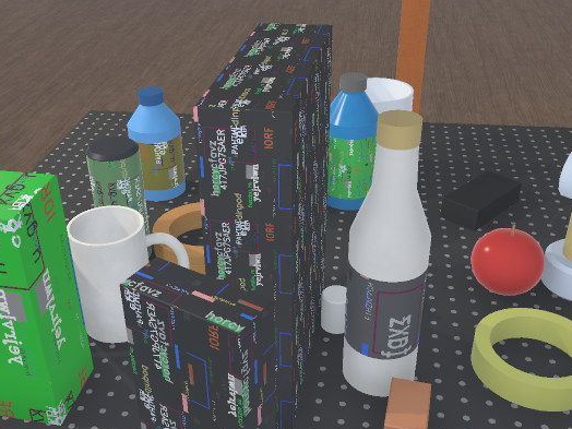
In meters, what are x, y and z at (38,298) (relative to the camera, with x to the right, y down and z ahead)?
(-0.178, 0.061, 0.487)

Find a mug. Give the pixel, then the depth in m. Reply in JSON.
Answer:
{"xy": [110, 263], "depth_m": 0.583}

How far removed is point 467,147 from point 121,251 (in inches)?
22.46

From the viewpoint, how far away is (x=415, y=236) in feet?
1.655

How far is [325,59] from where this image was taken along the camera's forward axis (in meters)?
0.540

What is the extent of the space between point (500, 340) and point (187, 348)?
33.5cm

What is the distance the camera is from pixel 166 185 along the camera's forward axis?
84.7 cm

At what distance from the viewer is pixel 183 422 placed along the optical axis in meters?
0.450

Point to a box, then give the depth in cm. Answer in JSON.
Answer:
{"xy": [271, 185], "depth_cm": 43.3}

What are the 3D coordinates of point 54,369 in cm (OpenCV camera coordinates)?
(-17.8, 11.9, 52.0)

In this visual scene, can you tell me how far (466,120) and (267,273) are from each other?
2.360 meters

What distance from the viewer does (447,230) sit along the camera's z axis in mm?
794

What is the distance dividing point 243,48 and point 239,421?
0.874 feet

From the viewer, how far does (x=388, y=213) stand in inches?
19.61

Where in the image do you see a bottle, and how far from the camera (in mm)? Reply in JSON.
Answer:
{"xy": [158, 145], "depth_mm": 818}

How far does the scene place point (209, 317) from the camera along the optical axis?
1.285 feet

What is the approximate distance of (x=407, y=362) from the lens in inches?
22.17
